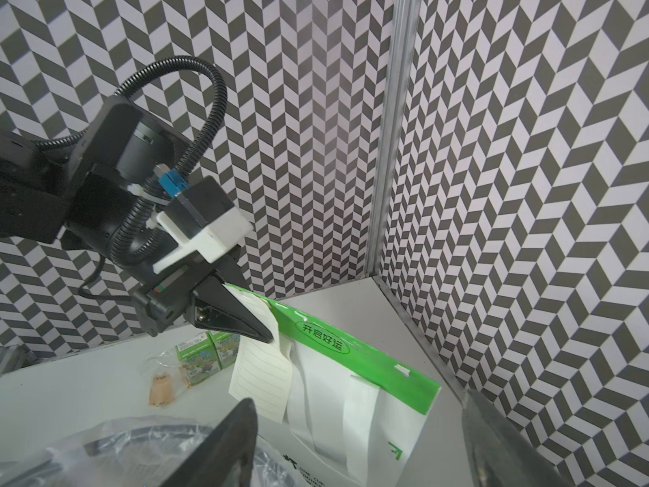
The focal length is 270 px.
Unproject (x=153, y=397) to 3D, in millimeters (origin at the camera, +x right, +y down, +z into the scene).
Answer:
(-272, 232, 442)

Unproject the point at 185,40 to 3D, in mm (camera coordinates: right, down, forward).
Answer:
(-192, -263, 397)

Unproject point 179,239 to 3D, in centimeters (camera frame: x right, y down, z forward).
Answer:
(-10.0, -0.2, 19.5)

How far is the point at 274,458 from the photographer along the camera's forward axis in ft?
0.503

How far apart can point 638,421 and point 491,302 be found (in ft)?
0.592

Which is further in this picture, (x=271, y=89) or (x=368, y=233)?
(x=368, y=233)

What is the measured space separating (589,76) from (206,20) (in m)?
0.462

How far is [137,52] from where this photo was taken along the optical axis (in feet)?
1.275

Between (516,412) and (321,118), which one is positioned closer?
(516,412)

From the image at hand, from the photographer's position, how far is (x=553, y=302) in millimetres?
312

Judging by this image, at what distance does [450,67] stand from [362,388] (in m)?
0.436

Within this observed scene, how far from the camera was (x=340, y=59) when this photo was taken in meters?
0.479

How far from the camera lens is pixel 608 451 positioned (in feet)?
0.904

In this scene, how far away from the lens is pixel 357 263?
75.4 cm

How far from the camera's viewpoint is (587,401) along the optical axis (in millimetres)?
290

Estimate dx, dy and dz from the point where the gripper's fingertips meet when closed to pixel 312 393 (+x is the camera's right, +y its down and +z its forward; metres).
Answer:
(-0.020, 0.071, 0.147)

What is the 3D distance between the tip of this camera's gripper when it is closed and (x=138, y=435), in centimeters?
14.6

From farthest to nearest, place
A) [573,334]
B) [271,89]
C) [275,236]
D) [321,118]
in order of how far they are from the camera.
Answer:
1. [275,236]
2. [321,118]
3. [271,89]
4. [573,334]

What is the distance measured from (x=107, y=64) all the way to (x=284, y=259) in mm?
417

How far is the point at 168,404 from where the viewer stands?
0.444 m

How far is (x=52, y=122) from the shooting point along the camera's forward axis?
0.392m

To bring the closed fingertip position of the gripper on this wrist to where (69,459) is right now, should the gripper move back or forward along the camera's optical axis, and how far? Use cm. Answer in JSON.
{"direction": "forward", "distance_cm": 6.4}

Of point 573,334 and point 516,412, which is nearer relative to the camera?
point 573,334

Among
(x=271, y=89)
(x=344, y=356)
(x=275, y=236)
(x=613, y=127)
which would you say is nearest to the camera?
(x=344, y=356)

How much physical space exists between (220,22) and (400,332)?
597 mm

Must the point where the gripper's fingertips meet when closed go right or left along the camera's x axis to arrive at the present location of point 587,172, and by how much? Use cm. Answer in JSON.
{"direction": "right", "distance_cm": 25.7}

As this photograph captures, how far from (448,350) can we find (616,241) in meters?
0.327
